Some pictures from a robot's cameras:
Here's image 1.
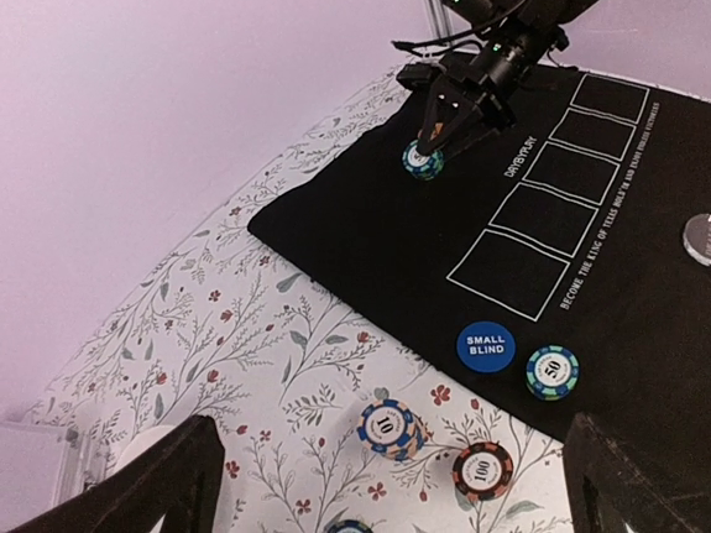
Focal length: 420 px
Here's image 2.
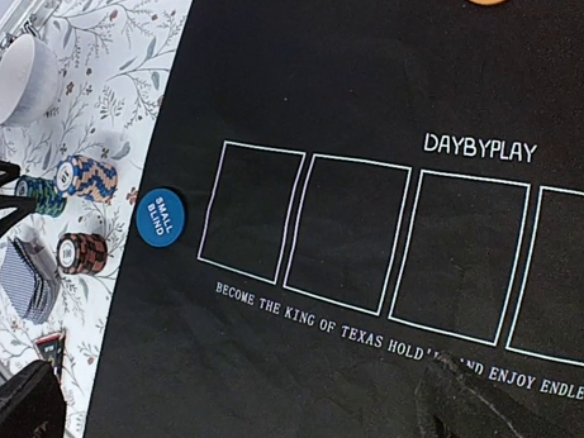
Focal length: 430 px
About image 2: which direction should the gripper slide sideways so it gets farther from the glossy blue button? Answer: right
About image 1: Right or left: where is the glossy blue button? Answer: right
